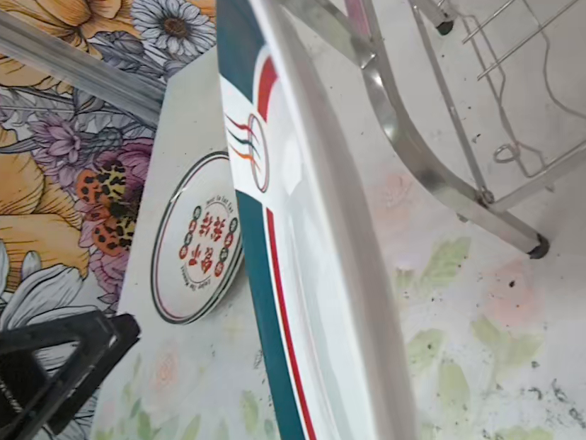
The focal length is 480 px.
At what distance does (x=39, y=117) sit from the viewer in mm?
874

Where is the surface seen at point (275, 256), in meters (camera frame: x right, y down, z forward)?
(-0.005, 0.013, 0.190)

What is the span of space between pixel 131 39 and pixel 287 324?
0.765 meters

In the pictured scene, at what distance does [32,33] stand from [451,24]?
69.5 cm

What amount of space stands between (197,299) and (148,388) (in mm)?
143

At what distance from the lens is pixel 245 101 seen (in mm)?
169

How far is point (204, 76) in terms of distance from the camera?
0.817 metres

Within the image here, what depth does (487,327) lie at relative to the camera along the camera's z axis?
0.313 metres

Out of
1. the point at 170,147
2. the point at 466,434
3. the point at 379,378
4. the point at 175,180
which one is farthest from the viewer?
the point at 170,147

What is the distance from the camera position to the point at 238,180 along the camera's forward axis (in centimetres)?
20.5

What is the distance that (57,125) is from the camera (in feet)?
2.914

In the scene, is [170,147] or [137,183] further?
[137,183]

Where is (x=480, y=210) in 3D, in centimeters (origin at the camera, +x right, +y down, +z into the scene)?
(10.4, -0.5, 24.9)

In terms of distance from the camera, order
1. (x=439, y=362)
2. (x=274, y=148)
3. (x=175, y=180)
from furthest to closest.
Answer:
1. (x=175, y=180)
2. (x=439, y=362)
3. (x=274, y=148)

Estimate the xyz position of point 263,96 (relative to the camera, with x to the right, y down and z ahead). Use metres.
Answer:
(-0.007, -0.035, 0.151)

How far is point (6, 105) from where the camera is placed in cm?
84.9

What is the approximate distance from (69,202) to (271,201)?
2.515 feet

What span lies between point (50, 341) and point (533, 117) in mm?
324

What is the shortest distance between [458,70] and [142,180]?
0.686m

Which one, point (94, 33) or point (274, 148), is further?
point (94, 33)

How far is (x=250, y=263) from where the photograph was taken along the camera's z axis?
0.212m

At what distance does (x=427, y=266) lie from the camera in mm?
369

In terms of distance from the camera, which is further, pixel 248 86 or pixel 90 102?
pixel 90 102
